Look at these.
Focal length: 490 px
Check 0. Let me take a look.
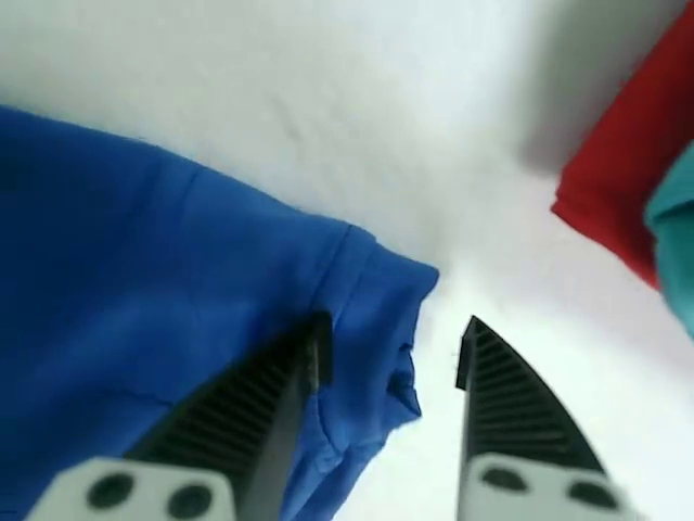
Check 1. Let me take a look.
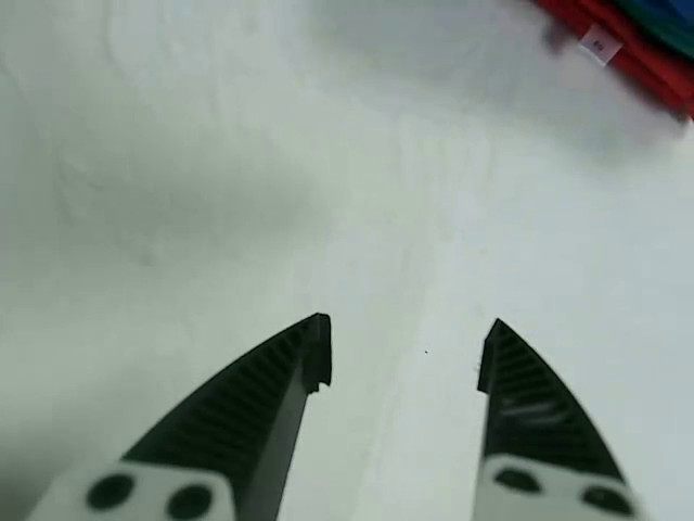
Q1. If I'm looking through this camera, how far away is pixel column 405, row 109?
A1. The camera is 194 mm from pixel column 405, row 109.

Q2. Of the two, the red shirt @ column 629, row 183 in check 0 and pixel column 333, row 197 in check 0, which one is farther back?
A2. I think pixel column 333, row 197 in check 0.

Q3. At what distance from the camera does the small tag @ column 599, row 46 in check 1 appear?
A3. That's 194 mm.

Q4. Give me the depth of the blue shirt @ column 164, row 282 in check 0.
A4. It's 128 mm away.

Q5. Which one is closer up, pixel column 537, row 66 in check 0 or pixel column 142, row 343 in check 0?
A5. That would be pixel column 537, row 66 in check 0.

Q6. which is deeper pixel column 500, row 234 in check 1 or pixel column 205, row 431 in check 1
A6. My answer is pixel column 500, row 234 in check 1.

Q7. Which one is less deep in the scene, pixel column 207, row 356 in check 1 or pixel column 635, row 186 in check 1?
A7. Pixel column 207, row 356 in check 1, I think.

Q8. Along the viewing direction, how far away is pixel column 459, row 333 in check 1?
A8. The depth is 201 mm.

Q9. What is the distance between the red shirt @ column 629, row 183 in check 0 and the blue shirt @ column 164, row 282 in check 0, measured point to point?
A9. Best guess: 111 mm.

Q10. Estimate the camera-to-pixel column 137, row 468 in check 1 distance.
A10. It's about 77 mm away.

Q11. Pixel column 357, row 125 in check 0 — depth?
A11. 116 mm from the camera.

